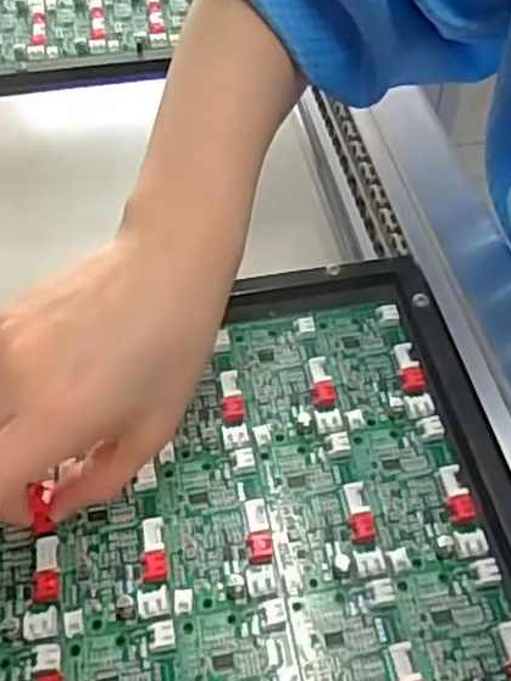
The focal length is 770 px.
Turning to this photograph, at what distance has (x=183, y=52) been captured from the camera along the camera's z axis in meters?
0.32

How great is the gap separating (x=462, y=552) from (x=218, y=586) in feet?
0.30

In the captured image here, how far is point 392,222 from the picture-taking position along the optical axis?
0.42 meters

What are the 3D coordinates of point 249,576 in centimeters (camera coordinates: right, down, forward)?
(-0.3, 8.5, 29.4)

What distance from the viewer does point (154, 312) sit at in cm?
26.3

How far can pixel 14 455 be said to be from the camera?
0.801ft

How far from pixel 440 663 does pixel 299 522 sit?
0.07 m

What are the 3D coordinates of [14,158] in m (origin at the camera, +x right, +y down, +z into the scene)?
(-0.188, -0.142, 0.580)

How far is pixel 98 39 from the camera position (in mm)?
490

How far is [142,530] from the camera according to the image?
0.31 m

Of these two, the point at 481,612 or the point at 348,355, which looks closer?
the point at 481,612

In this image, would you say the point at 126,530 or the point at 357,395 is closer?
the point at 126,530

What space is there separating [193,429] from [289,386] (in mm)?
47

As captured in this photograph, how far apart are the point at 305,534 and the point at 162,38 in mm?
343

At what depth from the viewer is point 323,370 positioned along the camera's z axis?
1.142ft

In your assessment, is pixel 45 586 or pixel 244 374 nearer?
pixel 45 586

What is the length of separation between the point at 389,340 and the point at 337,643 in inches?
5.31

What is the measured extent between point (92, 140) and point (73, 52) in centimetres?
14.7

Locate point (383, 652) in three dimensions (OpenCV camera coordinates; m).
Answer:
(0.045, 0.108, 0.286)

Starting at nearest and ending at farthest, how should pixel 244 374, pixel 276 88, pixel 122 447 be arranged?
pixel 122 447, pixel 276 88, pixel 244 374

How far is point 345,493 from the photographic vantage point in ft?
1.04

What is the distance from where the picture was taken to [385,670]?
0.28 metres

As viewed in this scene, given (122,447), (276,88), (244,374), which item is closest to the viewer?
(122,447)
